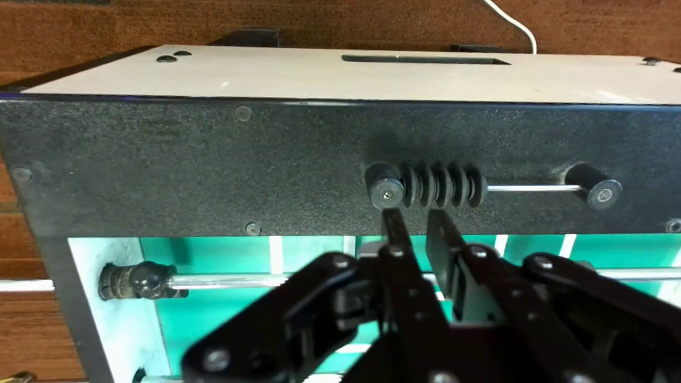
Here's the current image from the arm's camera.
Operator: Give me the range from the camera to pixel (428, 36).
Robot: approx. 111.1 cm
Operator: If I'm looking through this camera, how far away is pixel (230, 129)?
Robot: approx. 28.7 cm
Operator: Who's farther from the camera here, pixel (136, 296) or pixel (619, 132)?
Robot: pixel (136, 296)
